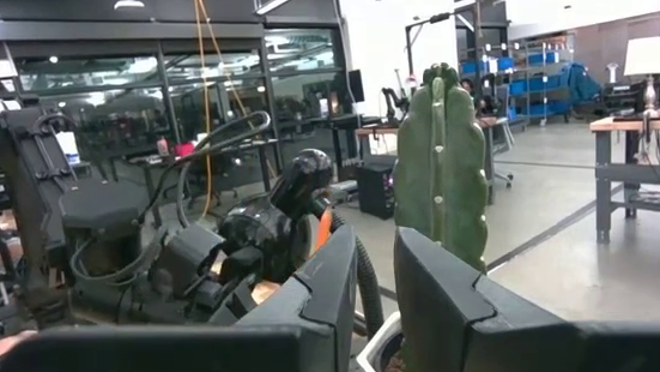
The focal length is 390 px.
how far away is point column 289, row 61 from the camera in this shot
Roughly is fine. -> roughly 5.0 m
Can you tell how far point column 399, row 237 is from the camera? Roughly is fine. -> roughly 0.1 m
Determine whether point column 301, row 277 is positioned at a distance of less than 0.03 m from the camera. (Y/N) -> N
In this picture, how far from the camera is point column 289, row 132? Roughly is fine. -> roughly 5.0 m
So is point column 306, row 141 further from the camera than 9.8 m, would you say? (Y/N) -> N
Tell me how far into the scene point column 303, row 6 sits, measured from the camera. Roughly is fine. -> roughly 5.0 m
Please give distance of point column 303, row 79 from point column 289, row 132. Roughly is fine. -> roughly 0.7 m
